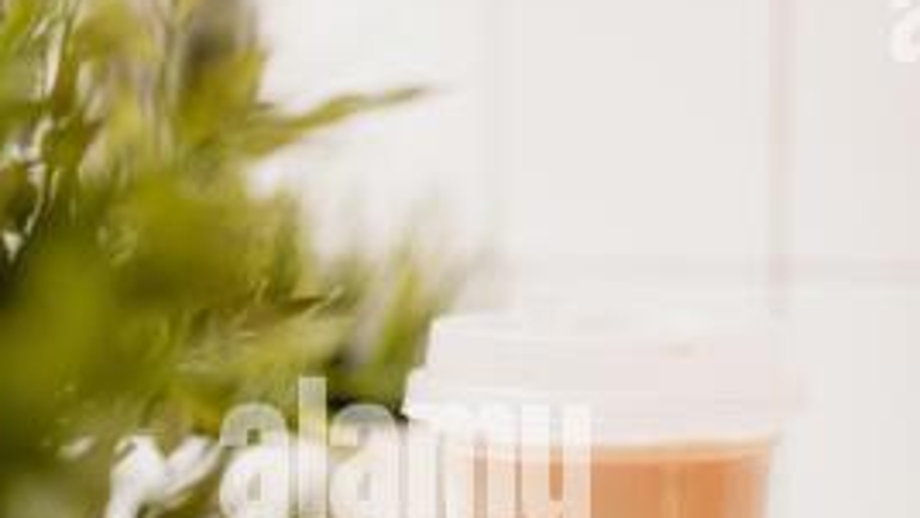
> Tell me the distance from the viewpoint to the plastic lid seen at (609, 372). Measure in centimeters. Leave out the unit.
77.6
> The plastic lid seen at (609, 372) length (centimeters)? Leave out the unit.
9.4
